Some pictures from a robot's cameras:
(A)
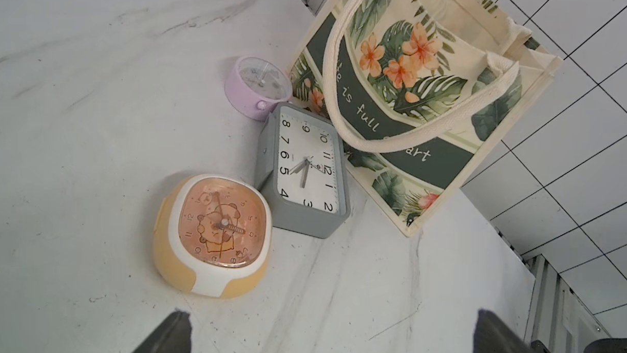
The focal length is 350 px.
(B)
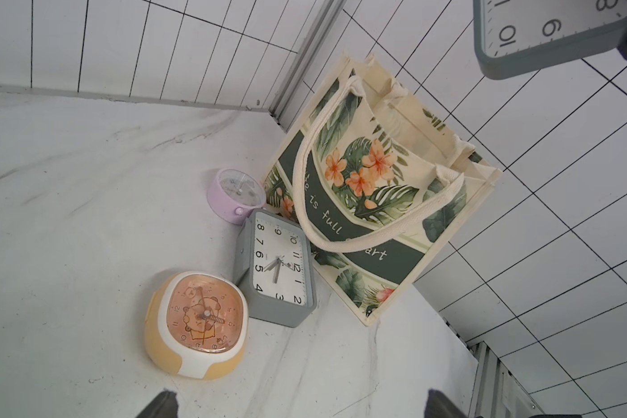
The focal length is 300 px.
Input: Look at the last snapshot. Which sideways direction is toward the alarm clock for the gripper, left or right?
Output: left
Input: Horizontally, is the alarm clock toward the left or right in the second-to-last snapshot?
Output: left
